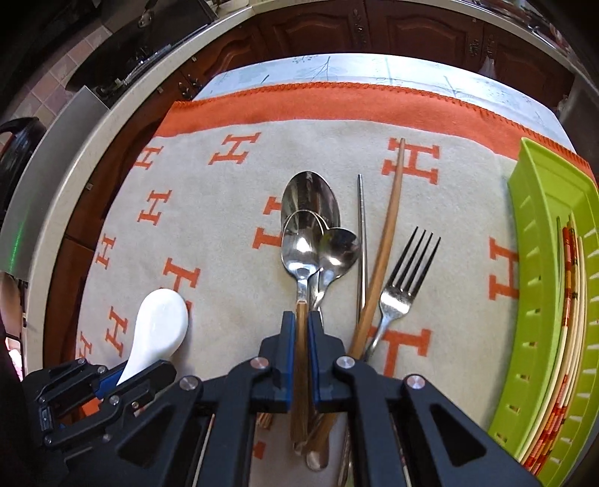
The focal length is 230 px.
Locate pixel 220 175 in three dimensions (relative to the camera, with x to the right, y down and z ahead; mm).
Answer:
(-75, -78, 196)

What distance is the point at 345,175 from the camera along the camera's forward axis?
0.16 m

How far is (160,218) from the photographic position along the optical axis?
201mm

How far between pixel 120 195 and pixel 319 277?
0.31 meters

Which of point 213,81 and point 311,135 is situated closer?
point 311,135

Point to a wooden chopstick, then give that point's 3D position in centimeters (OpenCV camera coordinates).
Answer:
(388, 240), at (5.4, -1.1, 13.5)

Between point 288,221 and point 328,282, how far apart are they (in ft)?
0.15

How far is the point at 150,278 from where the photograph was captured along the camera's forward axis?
7.10 inches

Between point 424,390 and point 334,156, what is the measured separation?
16.7 centimetres

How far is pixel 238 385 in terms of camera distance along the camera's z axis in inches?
2.54

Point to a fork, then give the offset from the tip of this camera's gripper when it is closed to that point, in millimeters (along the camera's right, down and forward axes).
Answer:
(395, 302), offset (55, -11, -5)

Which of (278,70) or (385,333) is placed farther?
(278,70)

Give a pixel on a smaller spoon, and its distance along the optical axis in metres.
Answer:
[339, 251], 0.132 metres

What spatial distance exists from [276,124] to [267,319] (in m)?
0.18

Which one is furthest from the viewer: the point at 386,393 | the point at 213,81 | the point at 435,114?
the point at 213,81

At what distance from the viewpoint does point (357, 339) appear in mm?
121

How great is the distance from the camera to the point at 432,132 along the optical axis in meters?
0.15

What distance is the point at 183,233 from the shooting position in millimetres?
184

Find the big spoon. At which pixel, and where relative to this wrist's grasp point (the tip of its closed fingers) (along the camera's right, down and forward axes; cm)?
[311,195], offset (0.6, -7.6, 0.9)

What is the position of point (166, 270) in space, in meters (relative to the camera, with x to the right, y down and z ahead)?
(-0.118, 0.011, 0.177)

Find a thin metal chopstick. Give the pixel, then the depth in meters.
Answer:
(361, 229), 0.143 meters

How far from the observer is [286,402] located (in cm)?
6.4

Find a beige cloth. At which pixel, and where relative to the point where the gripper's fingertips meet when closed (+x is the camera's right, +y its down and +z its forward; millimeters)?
[232, 210], offset (-56, -75, 48)
